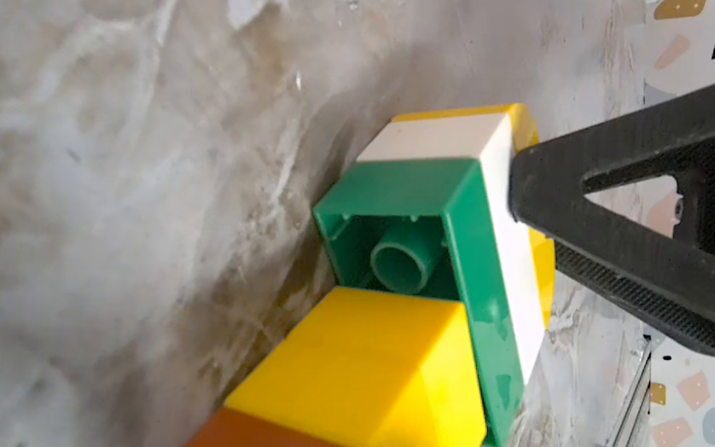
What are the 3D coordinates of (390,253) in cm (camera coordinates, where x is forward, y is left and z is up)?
(12.3, -0.7, -0.6)

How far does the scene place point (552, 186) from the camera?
0.130 m

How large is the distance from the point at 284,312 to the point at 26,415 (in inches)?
2.06

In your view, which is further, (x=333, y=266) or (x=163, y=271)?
(x=333, y=266)

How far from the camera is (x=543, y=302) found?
156mm

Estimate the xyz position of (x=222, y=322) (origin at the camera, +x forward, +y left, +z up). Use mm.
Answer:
(104, 25, -17)

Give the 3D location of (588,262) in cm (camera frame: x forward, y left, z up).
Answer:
(17.0, -6.7, -1.1)

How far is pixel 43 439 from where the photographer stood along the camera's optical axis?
77mm

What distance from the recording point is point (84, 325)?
0.081m

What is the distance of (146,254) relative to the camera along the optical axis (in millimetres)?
90

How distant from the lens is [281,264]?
11.7cm

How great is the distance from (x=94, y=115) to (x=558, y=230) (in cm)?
9.6

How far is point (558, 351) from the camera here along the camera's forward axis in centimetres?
29.9

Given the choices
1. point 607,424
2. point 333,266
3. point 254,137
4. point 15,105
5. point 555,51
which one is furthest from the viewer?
point 607,424

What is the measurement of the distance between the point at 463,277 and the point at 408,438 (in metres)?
0.032

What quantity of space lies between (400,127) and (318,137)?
0.025 meters

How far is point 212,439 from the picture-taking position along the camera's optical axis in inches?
3.81

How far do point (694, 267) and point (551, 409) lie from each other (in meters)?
0.195

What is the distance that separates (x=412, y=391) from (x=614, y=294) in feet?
0.321

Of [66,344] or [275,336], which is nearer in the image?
[66,344]

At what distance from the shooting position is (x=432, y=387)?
106 mm

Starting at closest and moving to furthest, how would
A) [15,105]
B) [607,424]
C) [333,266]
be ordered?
[15,105] → [333,266] → [607,424]
